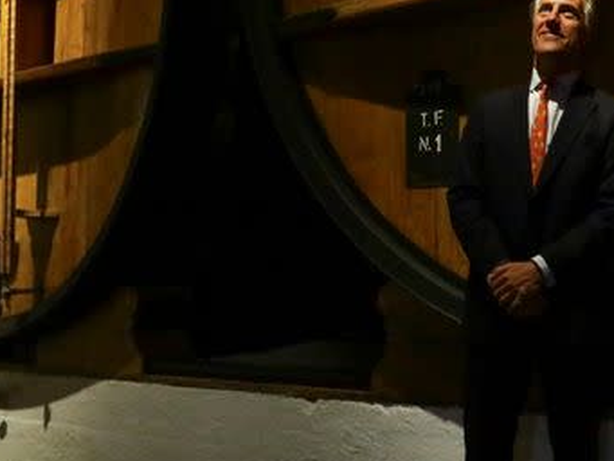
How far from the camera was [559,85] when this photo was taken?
2210 mm

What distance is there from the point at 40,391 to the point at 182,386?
2.27 feet

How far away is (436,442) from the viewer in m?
2.71

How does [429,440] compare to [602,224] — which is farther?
[429,440]

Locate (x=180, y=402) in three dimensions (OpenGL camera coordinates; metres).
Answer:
(-0.37, -0.50, -3.36)

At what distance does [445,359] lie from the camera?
8.88ft

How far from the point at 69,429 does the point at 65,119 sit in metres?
1.00

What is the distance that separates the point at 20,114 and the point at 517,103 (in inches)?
81.1

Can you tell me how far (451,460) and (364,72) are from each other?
967mm

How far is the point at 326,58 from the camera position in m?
2.84

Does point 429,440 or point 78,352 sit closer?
point 429,440

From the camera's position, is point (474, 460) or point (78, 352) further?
point (78, 352)

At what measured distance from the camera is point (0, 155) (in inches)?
150

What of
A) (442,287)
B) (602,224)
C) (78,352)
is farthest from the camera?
(78,352)

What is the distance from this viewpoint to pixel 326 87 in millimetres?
2839

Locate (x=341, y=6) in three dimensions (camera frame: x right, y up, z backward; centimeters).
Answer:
(8, 55, -271)

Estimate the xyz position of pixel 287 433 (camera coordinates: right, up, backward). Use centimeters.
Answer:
(-5, -55, -306)

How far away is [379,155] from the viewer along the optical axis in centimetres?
271

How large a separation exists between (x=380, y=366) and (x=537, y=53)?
3.28 ft

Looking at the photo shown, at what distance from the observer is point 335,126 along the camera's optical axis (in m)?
2.81

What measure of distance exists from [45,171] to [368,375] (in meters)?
1.32

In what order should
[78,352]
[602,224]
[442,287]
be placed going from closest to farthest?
[602,224] → [442,287] → [78,352]

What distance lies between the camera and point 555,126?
2.19 m
